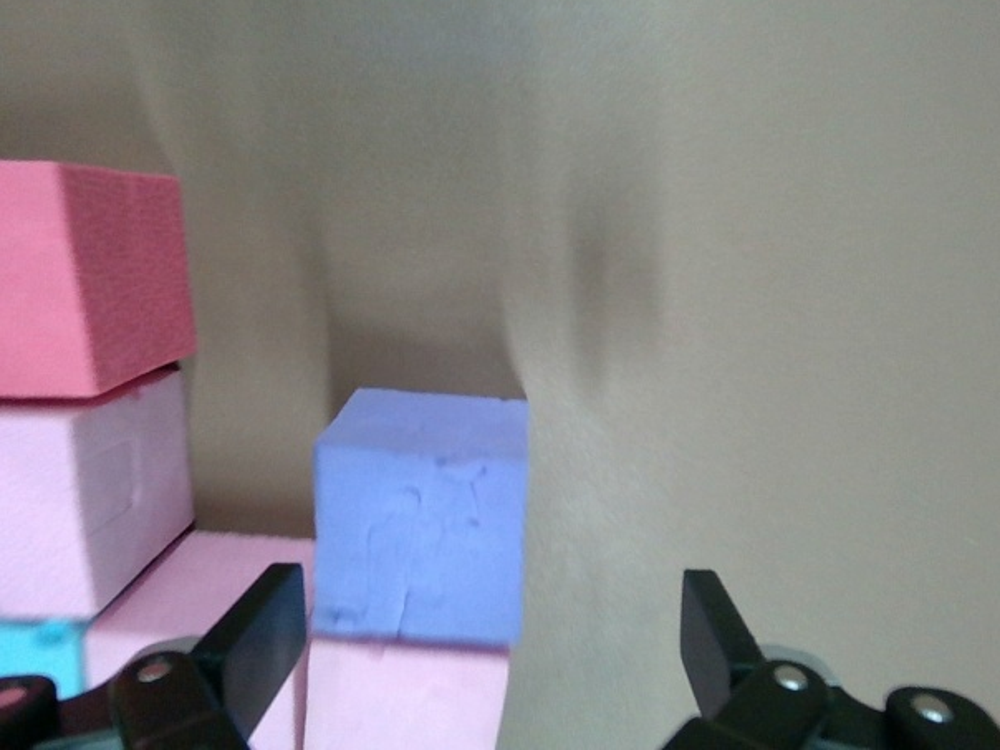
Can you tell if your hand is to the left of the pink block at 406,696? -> nope
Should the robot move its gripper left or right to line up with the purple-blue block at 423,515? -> left
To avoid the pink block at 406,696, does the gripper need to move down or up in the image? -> up
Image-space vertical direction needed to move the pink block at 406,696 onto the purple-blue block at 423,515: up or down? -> up
